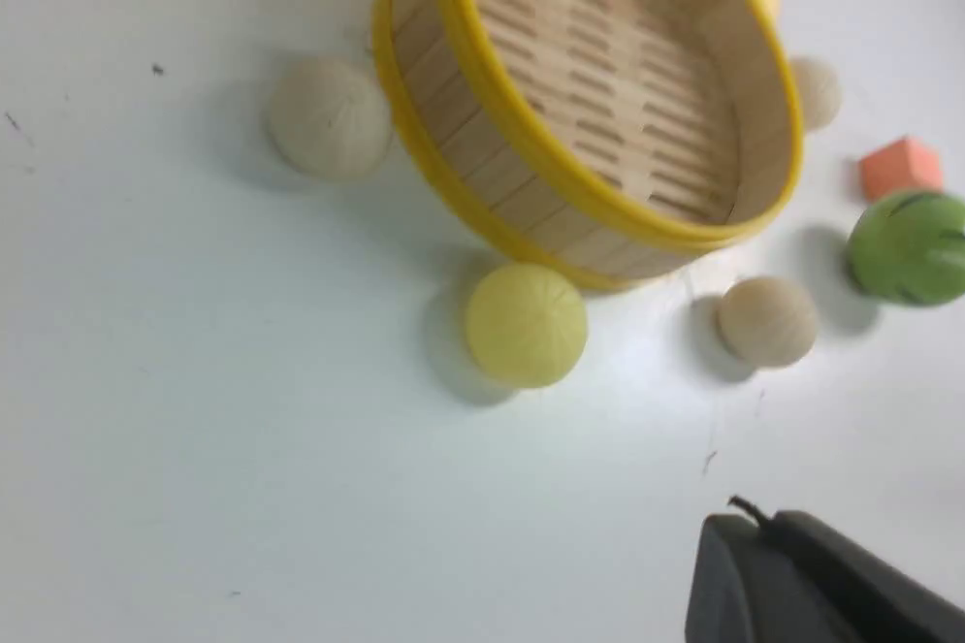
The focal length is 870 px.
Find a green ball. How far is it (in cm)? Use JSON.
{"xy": [917, 248], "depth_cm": 49.8}
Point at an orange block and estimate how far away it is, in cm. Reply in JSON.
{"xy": [904, 166], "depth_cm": 56.0}
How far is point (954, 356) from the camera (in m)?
0.561
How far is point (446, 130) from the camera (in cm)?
36.7
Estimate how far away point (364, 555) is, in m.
0.320
